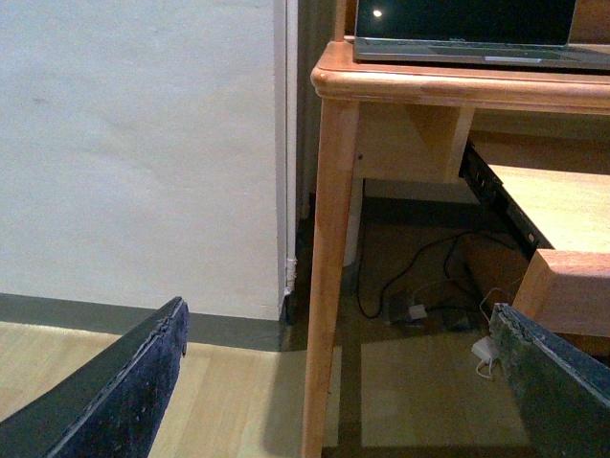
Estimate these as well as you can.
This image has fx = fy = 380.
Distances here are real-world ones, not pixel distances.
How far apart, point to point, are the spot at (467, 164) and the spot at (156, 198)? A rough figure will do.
~0.61 m
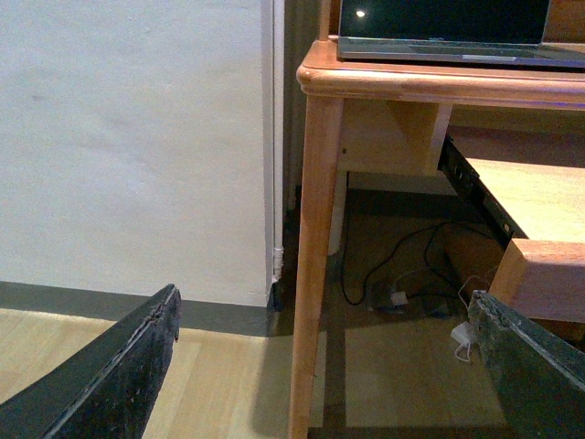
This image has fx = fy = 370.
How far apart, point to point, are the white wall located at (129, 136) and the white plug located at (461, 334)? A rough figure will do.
~0.99 m
